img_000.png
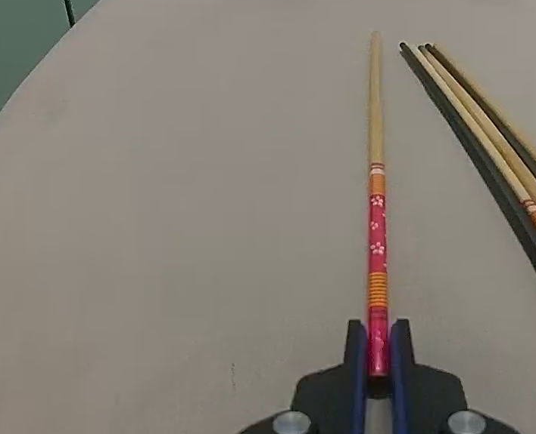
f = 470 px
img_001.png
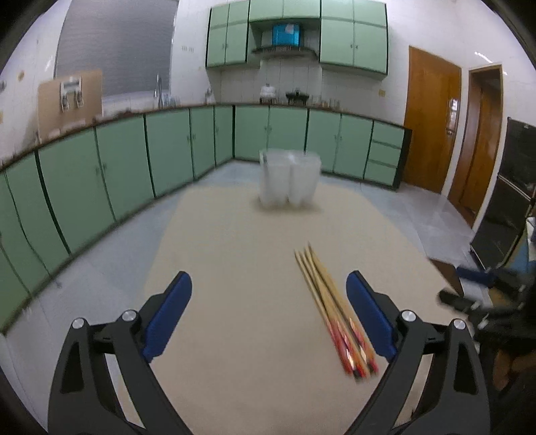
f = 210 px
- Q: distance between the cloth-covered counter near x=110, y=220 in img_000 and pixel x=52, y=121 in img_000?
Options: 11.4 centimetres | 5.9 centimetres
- 11.4 centimetres
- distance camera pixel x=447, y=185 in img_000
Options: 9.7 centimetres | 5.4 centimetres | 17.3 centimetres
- 17.3 centimetres
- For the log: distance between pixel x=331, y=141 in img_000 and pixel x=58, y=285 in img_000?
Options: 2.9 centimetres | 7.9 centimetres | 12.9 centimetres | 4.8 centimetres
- 12.9 centimetres
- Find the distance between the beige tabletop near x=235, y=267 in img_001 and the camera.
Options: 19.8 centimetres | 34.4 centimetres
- 34.4 centimetres
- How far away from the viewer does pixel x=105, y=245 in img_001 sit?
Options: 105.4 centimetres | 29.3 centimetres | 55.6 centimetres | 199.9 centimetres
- 105.4 centimetres
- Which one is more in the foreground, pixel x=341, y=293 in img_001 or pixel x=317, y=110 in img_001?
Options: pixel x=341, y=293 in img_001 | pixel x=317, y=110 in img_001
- pixel x=341, y=293 in img_001
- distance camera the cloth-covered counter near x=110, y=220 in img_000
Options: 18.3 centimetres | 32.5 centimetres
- 18.3 centimetres
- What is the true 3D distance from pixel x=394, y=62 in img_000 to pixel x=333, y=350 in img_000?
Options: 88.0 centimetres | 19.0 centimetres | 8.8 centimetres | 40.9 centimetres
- 19.0 centimetres
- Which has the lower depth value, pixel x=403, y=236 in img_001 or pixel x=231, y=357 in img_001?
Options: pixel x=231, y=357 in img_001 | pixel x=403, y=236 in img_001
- pixel x=231, y=357 in img_001
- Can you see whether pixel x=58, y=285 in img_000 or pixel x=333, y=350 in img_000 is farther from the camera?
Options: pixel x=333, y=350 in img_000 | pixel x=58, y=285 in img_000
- pixel x=58, y=285 in img_000
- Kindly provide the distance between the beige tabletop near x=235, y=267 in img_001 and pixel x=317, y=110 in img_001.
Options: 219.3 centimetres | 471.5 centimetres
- 219.3 centimetres
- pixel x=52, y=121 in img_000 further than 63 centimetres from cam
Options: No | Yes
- No
